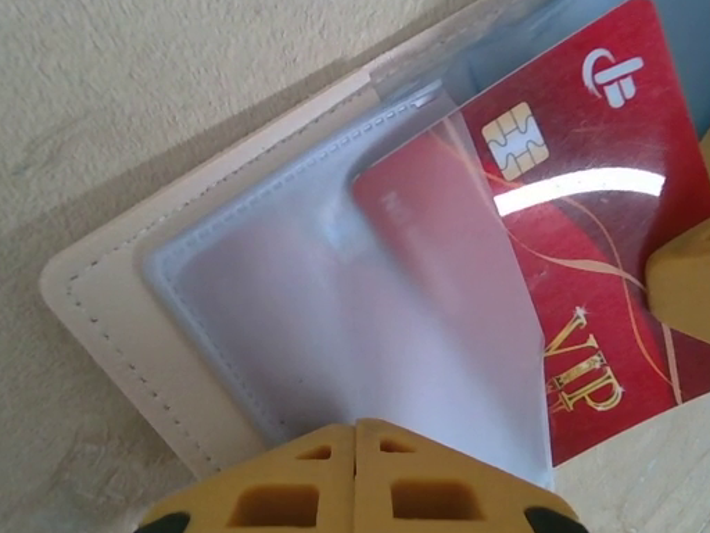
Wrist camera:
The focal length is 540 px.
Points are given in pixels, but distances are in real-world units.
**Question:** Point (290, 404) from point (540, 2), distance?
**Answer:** approximately 8.7cm

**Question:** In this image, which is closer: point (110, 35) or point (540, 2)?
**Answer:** point (110, 35)

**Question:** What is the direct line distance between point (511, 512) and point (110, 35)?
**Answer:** approximately 8.0cm

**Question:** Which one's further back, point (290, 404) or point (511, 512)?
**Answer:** point (290, 404)

